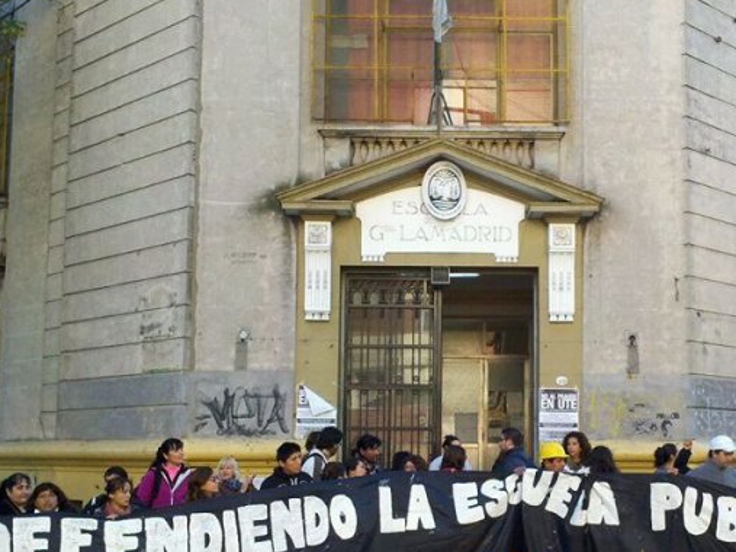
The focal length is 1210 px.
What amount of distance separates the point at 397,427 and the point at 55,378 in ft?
17.2

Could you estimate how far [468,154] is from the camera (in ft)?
50.0

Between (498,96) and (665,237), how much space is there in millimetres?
2873

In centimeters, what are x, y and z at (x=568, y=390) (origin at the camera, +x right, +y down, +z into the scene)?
(250, 142, 1490)

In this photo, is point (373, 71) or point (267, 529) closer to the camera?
point (267, 529)

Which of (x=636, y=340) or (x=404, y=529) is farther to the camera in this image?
(x=636, y=340)

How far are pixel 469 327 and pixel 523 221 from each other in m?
3.40

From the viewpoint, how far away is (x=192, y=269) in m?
15.5

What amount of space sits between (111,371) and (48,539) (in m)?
7.30

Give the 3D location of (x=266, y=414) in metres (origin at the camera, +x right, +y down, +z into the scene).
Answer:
(-1.26, 1.72, 15.04)

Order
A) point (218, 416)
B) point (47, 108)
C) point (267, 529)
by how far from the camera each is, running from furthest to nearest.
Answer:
point (47, 108) > point (218, 416) > point (267, 529)

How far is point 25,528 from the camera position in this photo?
9.11 m

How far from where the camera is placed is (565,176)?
15.5m

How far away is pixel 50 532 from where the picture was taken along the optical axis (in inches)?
360

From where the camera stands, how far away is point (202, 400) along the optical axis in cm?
1516

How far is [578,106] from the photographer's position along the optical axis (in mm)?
15664

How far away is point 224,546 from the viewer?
370 inches

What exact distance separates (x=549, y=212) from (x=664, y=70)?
2522 millimetres

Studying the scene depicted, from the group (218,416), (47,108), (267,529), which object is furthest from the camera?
(47,108)

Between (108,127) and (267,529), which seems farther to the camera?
(108,127)

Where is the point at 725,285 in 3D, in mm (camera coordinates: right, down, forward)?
(4716, 120, 15692)

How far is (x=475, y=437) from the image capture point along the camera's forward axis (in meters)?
18.1

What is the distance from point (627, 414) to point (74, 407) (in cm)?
755
